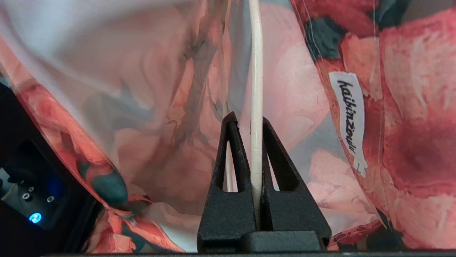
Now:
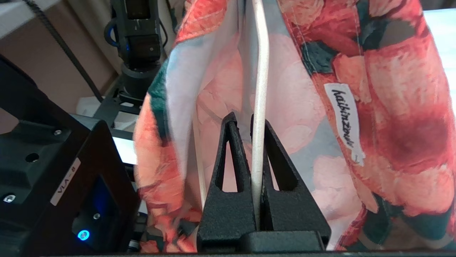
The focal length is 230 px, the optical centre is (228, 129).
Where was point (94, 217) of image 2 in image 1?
[48, 200]
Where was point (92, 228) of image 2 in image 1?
[43, 210]
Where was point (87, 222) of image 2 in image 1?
[37, 205]
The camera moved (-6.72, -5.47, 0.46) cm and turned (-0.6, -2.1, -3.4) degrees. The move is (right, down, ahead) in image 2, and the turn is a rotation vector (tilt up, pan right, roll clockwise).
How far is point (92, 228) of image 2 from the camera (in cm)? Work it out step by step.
In image 1: (43, 210)
Lens distortion: small
Without the rotation = (43, 210) rotated by (0.6, 2.1, 3.4) degrees = (53, 195)
Disparity in x = 53 − 92 = -39 px
Pixels from centre = 53 − 228 = -175 px
Depth = (focal length × move right − pixels from centre × move ahead) / disparity = (230 × (-6.72) − (-175) × 0.46) / (-39) = (-1545.6 − (-80.5)) / (-39) = -1465.1 / (-39) = 37.6 cm
